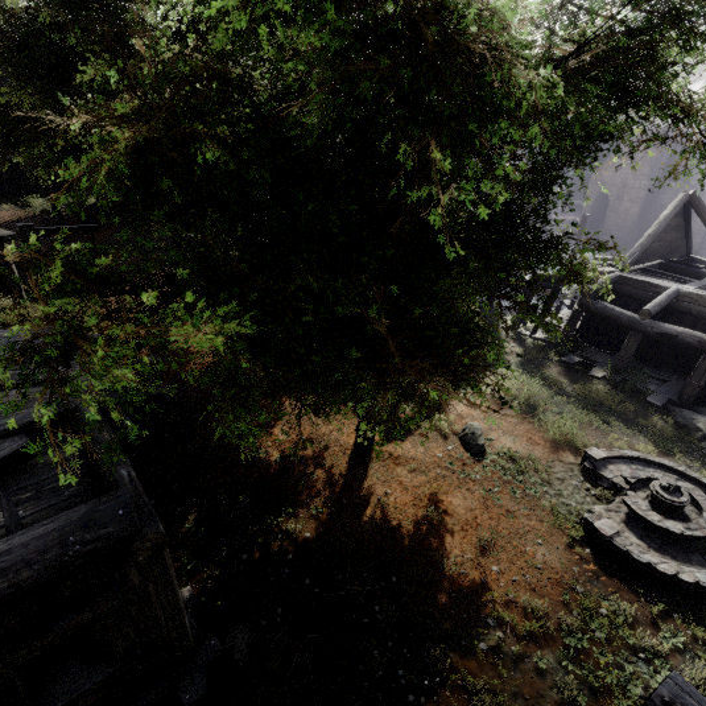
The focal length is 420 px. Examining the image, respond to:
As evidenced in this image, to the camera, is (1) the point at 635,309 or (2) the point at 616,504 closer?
(2) the point at 616,504

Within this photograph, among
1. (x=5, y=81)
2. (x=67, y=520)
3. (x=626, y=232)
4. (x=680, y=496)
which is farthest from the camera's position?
(x=626, y=232)

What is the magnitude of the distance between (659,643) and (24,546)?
9.52 metres

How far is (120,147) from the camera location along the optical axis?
4215mm

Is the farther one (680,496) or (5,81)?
(5,81)

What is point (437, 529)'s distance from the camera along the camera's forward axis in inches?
355

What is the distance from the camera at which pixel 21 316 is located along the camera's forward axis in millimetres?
3952

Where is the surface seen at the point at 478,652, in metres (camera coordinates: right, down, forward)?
(2.08, 4.94, 6.82)

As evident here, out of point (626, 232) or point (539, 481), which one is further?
point (626, 232)

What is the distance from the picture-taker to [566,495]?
404 inches

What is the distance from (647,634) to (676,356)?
12215 millimetres

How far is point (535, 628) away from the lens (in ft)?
23.8

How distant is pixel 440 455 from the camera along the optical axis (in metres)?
11.1

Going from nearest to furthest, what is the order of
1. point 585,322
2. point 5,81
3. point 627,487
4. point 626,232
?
point 627,487
point 585,322
point 5,81
point 626,232

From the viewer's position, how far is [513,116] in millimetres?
4676

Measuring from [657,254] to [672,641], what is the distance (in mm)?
17876

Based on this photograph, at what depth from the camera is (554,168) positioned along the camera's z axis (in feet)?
24.0

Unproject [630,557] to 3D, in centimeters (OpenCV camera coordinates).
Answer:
(568, 418, 838)

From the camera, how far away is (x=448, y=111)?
9.47 ft

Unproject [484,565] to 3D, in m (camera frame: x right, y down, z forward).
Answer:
(2.63, 4.22, 8.22)

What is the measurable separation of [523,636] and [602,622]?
158 centimetres

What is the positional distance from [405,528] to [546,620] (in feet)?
9.84

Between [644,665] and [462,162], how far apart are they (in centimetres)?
854
